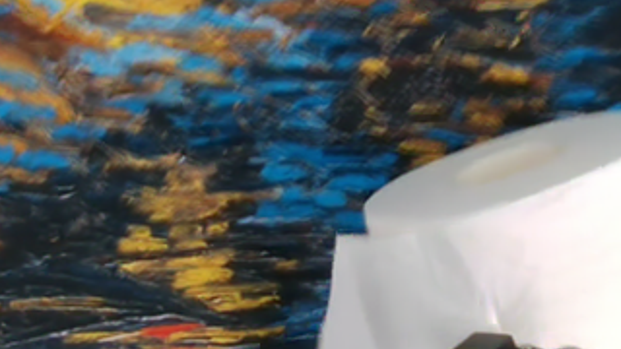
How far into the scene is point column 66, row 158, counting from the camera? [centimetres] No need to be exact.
It's roughly 38 centimetres from the lens.
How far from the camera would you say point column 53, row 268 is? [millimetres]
Point column 53, row 268 sits about 390 millimetres away.
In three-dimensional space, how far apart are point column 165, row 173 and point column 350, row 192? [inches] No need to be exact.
The distance is about 3 inches.
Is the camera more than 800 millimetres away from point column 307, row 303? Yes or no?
No
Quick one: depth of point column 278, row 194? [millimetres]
Depth: 376 millimetres.
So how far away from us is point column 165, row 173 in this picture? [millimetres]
Roughly 379 millimetres from the viewpoint.
